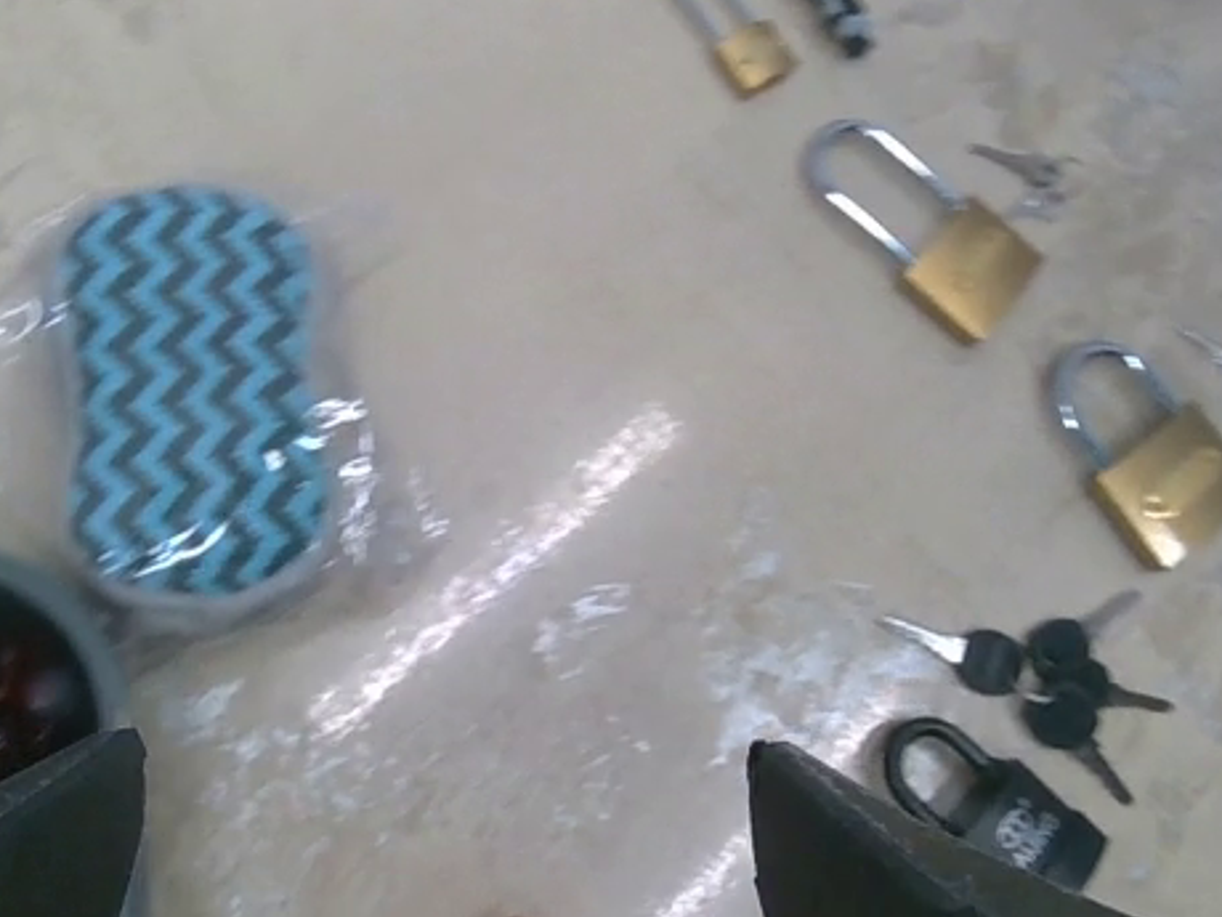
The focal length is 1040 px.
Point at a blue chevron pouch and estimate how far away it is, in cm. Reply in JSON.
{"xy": [200, 490], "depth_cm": 33.4}
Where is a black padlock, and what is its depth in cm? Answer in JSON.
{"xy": [1008, 814], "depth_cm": 39.7}
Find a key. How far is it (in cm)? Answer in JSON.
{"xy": [986, 657], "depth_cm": 43.0}
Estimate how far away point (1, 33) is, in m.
0.414
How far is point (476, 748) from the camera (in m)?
0.391
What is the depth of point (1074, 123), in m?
0.496
